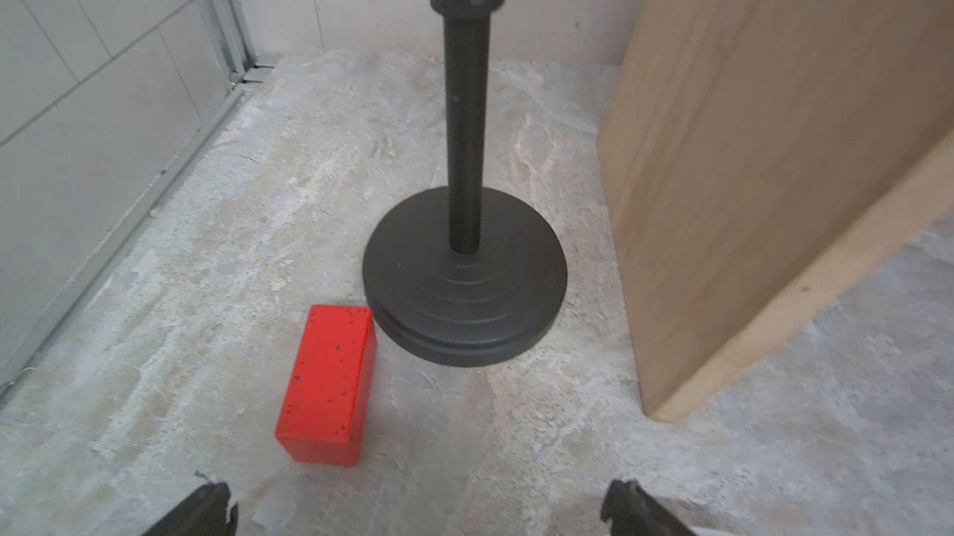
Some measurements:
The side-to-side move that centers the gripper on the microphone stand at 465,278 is 2.2 centimeters to the right.
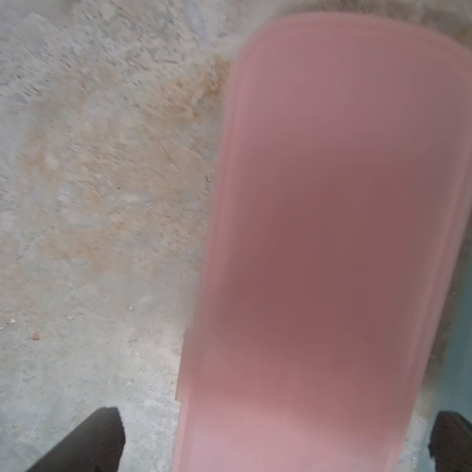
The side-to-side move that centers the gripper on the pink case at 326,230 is 1.7 centimeters to the right.
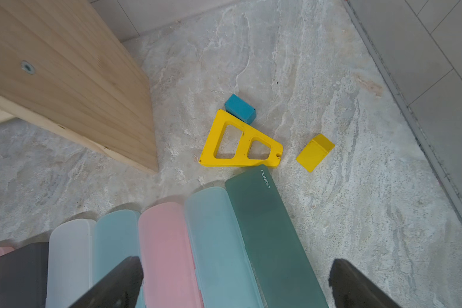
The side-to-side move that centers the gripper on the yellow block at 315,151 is 11.8 centimeters to the right.
